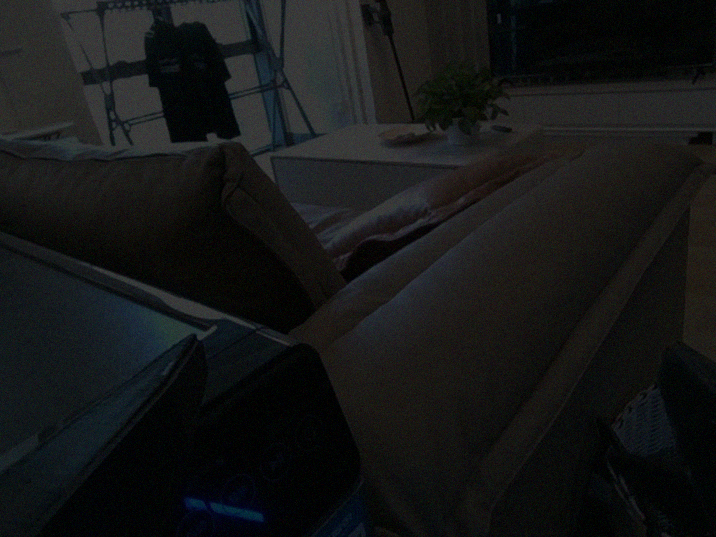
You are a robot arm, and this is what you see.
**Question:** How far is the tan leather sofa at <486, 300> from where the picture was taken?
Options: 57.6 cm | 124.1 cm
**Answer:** 57.6 cm

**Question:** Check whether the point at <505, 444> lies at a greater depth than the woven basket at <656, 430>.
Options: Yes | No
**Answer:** No

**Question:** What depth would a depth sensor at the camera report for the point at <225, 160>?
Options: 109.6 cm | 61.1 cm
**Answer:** 61.1 cm

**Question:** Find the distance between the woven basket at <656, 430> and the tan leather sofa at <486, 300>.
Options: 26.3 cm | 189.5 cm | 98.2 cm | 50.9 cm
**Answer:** 50.9 cm

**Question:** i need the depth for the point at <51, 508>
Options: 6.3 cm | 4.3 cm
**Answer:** 6.3 cm

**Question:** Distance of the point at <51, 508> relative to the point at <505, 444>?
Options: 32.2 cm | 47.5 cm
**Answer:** 47.5 cm

